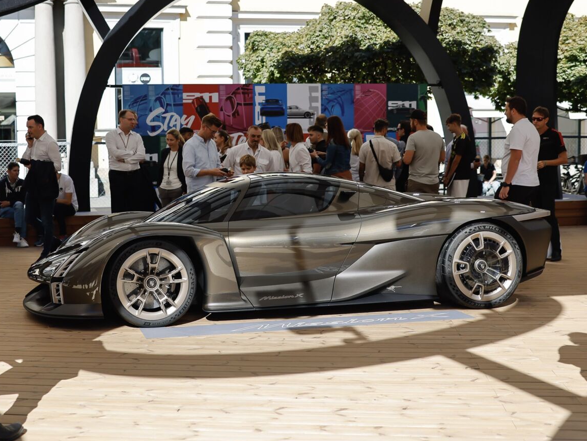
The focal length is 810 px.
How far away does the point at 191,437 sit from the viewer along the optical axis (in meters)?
3.96

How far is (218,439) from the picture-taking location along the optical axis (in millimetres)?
3933

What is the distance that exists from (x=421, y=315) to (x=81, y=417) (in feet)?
11.0

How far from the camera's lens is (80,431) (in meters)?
4.02

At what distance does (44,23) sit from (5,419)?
24.7 m

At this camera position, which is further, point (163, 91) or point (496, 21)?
point (496, 21)

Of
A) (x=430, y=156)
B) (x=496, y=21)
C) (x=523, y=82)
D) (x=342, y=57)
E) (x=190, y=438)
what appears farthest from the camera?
(x=496, y=21)

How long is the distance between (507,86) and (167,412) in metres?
27.2

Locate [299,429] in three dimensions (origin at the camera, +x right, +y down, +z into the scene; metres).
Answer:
(0.03, 1.05, 4.09)

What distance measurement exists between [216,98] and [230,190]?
339 inches

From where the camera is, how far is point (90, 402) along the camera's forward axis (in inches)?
177

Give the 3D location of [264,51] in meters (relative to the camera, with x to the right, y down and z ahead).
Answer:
(-1.03, -5.96, 28.54)

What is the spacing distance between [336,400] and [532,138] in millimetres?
5436

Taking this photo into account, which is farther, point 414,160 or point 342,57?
point 342,57

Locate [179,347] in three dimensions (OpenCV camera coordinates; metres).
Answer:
(-0.82, 0.92, 5.80)

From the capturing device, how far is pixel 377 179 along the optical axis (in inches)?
409

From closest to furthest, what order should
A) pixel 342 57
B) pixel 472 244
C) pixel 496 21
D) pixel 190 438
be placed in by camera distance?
pixel 190 438 → pixel 472 244 → pixel 342 57 → pixel 496 21

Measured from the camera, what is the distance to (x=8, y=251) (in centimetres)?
1134

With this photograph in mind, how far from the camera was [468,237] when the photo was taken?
693cm

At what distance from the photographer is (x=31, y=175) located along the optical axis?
32.0ft

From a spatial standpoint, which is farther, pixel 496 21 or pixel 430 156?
pixel 496 21

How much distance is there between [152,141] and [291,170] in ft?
16.9

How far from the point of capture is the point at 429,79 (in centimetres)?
1389
